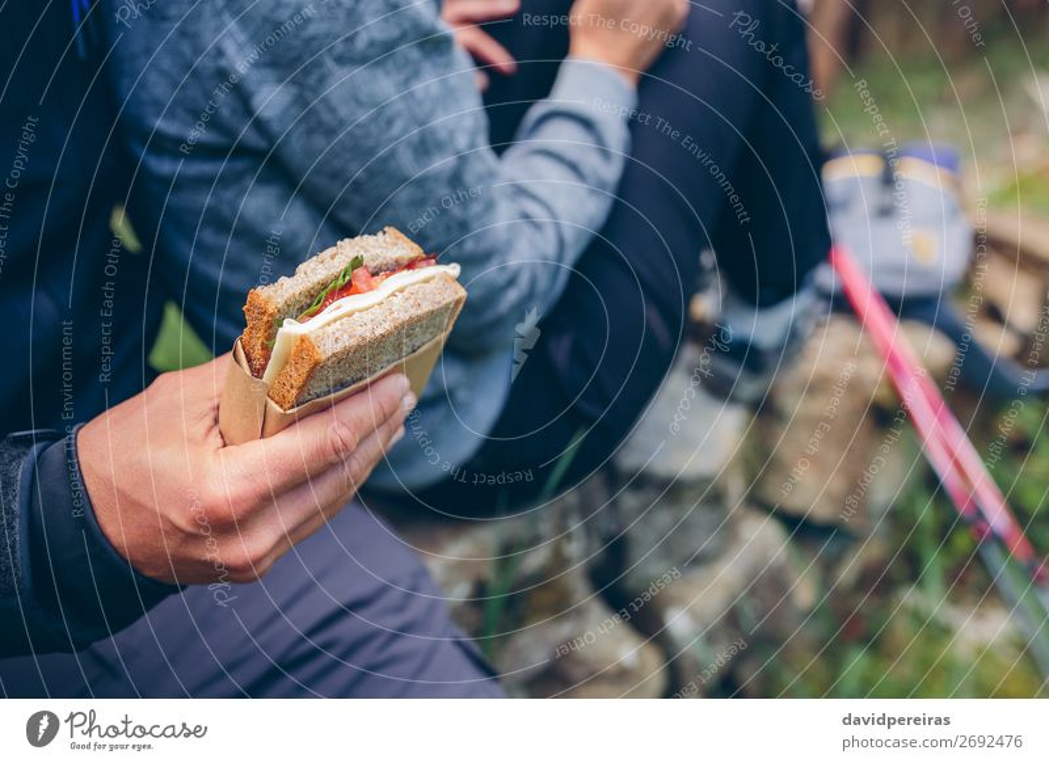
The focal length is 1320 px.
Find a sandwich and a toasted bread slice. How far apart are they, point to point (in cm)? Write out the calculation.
Sandwich: at (348, 315), depth ≈ 60.9 cm
Toasted bread slice: at (366, 340), depth ≈ 60.7 cm
Gap in the image plane ≈ 1.4 cm
Depth gap = 60.9 − 60.7 = 0.2 cm
Distance = √(gap in the image plane² + depth gap²) = √(1.4² + 0.2²) = 1.4 cm
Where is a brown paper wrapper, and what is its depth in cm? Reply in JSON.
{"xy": [272, 418], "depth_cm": 62.0}
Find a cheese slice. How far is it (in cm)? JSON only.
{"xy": [344, 311], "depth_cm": 60.7}
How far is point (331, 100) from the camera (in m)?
0.657
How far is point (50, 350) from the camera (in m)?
0.677
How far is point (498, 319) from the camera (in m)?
0.728
